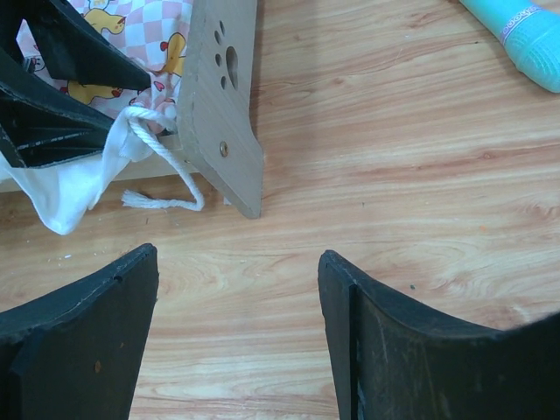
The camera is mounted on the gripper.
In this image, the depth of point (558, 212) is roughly 30.4 centimetres.
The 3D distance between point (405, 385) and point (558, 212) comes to 30.8 centimetres.
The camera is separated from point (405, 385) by 6.6 centimetres.
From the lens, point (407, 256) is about 31.9 centimetres away.
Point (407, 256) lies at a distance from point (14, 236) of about 45.1 centimetres.
